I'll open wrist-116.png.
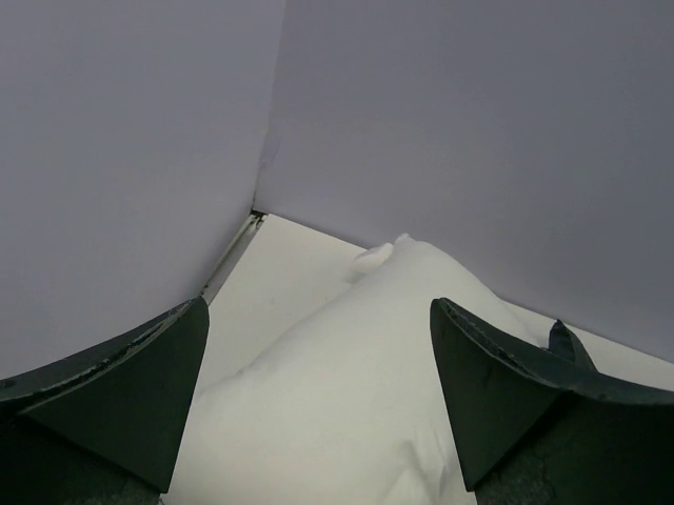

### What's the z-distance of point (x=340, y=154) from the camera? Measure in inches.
Somewhere near 32.0 in.

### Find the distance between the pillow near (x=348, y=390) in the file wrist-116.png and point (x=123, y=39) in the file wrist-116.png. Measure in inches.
It's about 16.0 in.

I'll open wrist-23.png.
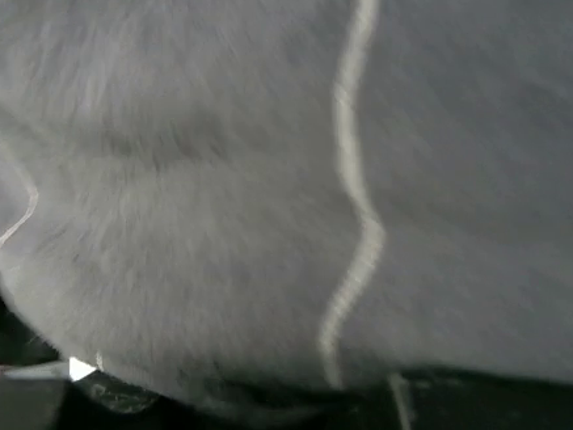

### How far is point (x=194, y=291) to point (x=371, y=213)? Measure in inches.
roughly 0.9 in

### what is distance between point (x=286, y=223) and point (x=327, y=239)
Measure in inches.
My estimate is 0.2 in.

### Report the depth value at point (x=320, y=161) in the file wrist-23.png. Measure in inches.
That's 2.4 in.

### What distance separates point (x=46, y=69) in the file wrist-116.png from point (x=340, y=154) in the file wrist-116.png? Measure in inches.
approx 22.5 in

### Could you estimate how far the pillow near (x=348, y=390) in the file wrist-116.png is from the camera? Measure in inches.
It's 18.7 in away.

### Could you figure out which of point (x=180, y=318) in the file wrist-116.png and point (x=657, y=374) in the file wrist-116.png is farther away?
Point (x=657, y=374) in the file wrist-116.png is further.

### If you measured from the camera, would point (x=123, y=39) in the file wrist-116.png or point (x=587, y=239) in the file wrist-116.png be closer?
Point (x=123, y=39) in the file wrist-116.png is closest.

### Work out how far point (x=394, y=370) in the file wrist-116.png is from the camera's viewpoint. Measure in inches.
About 19.9 in from the camera.

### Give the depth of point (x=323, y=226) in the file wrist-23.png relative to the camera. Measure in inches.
Close to 2.5 in.

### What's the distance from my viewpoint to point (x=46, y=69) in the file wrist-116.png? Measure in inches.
The depth is 11.3 in.

